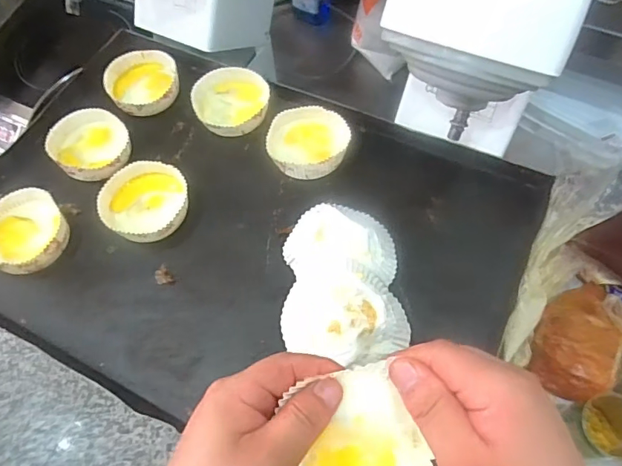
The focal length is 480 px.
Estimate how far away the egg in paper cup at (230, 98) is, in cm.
60.1
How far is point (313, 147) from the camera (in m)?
0.551
